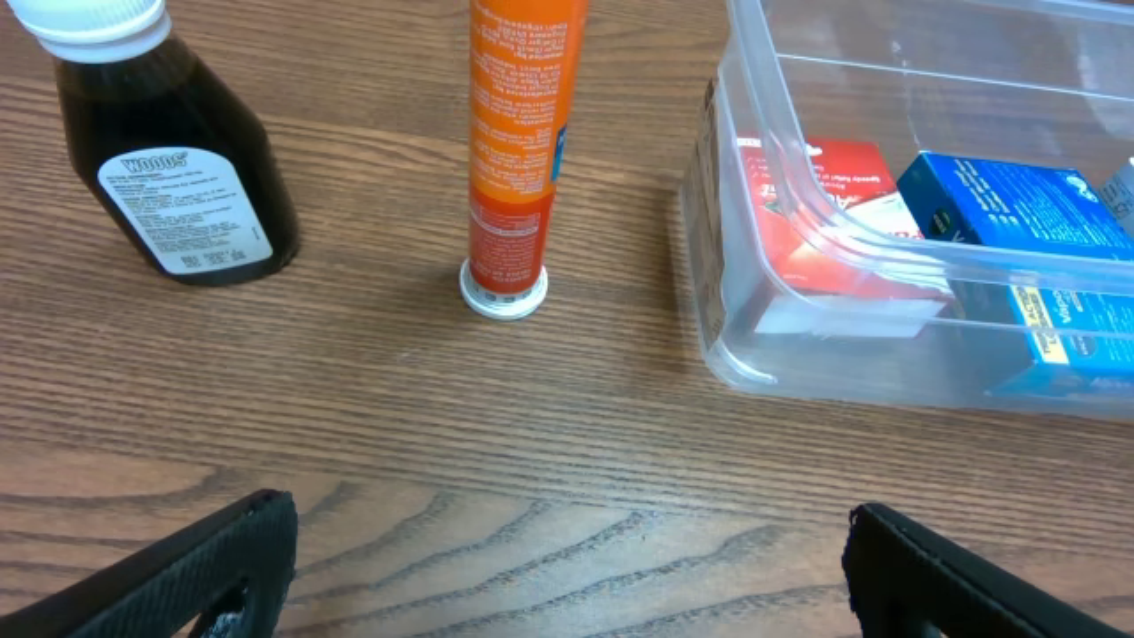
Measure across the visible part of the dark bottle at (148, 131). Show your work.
Real size ≈ 4.7 cm
Edges: (85, 181), (216, 78)
Size in pixels = sqrt((216 - 85)^2 + (181 - 78)^2) = 167 px
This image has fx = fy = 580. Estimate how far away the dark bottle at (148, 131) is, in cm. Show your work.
Depth = focal length * real size / size in pixels = 580 * 4.7 / 167 = 16.3 cm
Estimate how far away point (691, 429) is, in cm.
20.9
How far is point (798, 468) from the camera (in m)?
0.207
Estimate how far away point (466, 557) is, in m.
0.175
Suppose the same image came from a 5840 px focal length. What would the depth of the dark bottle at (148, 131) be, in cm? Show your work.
Depth = focal length * real size / size in pixels = 5840 * 4.7 / 167 = 164.4 cm
